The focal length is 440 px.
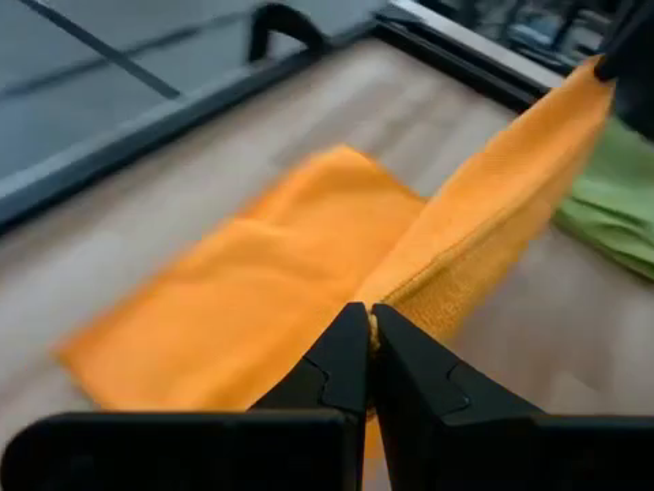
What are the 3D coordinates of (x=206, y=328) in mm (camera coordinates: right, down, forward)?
(-78, 53, 286)

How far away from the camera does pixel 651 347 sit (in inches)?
14.22

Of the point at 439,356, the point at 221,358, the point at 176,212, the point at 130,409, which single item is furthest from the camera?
the point at 176,212

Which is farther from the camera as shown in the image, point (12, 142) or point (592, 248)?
point (12, 142)

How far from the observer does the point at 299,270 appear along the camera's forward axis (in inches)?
13.07

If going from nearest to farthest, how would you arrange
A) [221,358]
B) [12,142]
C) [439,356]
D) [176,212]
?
[439,356]
[221,358]
[176,212]
[12,142]

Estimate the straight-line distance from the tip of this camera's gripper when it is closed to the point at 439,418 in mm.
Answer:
52

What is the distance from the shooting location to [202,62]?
2.085 meters

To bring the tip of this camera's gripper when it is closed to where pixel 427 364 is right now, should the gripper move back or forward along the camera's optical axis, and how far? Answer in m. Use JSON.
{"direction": "back", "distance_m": 0.038}

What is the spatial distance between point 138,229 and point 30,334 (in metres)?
0.098

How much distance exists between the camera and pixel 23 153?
149.6cm

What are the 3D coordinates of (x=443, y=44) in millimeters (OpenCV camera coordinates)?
(166, -286, 624)

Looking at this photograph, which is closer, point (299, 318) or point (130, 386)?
point (130, 386)

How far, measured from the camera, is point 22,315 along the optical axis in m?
0.266

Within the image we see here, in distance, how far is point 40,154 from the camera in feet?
4.940

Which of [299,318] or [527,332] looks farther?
[527,332]

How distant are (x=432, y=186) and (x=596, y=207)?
164 millimetres

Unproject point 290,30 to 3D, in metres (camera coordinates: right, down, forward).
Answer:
(-0.042, -0.251, 0.516)

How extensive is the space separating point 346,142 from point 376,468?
12.01 inches

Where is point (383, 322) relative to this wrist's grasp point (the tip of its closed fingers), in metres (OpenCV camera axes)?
(-0.001, -0.004, -0.019)

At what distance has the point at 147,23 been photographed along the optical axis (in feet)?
7.229

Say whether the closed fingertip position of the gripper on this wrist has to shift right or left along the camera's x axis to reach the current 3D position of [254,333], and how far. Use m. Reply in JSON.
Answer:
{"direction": "left", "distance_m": 0.060}

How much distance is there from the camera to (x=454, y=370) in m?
0.069

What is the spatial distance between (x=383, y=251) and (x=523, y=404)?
0.304 m

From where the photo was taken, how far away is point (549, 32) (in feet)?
8.035

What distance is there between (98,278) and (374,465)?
21.1 centimetres

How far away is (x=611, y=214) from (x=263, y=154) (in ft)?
1.122
